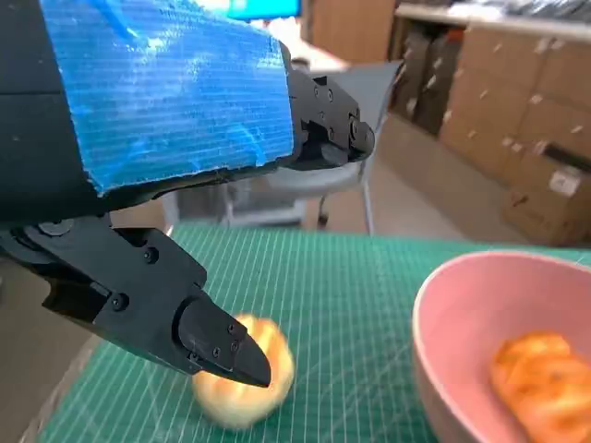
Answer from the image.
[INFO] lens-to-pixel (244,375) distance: 10.9 centimeters
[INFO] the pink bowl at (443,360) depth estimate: 28.1 centimeters
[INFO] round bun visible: yes
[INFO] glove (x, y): not in this picture
